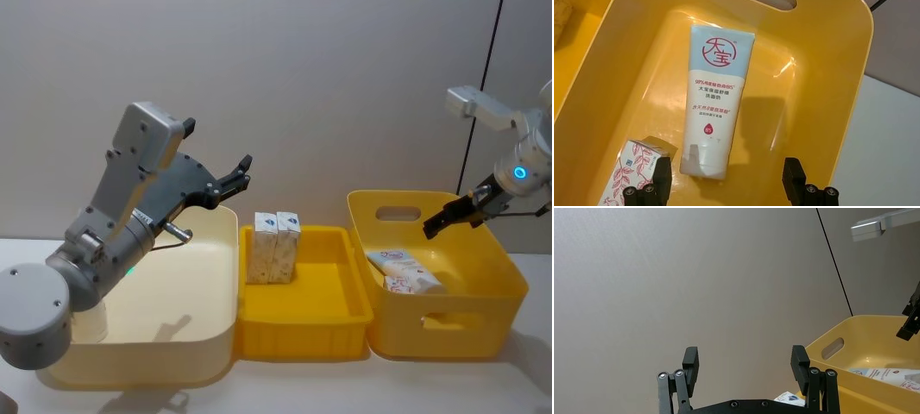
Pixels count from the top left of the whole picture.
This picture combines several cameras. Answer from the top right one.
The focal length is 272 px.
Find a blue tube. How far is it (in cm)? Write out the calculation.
Pixel: (714, 99)
Endpoints: (701, 176), (723, 29)
Size in pixels = √((723 − 701)² + (176 − 29)²) = 149 px
Actual size ≈ 14.2 cm
Depth = focal length × actual size ÷ size in pixels = 272 × 14.2 ÷ 149 = 25.9 cm
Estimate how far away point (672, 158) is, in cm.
31.5
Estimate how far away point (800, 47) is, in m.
0.315
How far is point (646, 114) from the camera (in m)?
0.316
